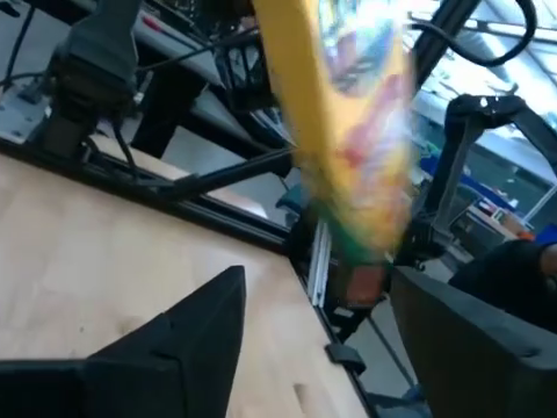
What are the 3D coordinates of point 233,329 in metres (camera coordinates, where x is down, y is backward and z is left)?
(0.029, -0.090, 0.011)

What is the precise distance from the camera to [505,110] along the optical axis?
1.973 feet

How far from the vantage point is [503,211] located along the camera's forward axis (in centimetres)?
301.4

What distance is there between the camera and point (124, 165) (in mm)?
515

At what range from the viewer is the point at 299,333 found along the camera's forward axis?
0.449 m

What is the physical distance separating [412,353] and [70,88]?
0.451m

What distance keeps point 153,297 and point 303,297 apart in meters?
0.232

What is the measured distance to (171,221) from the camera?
49.9 centimetres

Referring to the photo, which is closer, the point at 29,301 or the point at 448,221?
the point at 29,301

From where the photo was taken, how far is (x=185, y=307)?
0.254ft

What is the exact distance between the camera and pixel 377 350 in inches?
77.43

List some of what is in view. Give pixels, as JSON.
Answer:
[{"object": "crayon box", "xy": [346, 129]}]

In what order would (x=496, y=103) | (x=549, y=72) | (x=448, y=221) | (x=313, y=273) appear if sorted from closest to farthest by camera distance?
(x=313, y=273)
(x=496, y=103)
(x=448, y=221)
(x=549, y=72)

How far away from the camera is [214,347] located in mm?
75

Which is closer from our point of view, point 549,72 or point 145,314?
point 145,314

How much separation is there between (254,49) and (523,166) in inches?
159.57

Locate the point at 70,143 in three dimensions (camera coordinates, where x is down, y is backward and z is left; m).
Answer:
(-0.077, -0.444, 0.245)

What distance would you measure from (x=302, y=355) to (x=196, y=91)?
628 millimetres
